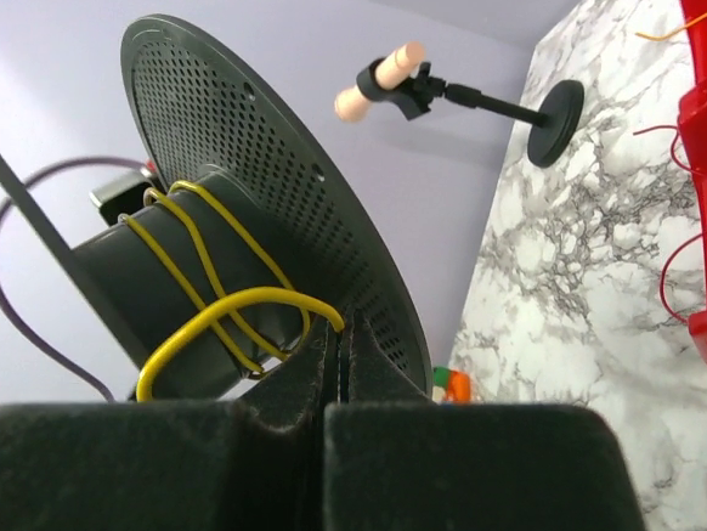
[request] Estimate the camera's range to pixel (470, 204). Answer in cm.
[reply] Its depth is about 80.4 cm.
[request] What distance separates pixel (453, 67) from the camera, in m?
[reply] Estimated at 0.797 m.
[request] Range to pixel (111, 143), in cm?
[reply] About 77.6 cm.
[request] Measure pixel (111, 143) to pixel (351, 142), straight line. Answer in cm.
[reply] approx 39.2 cm
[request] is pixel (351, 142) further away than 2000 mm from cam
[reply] No.
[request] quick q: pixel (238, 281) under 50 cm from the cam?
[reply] Yes.
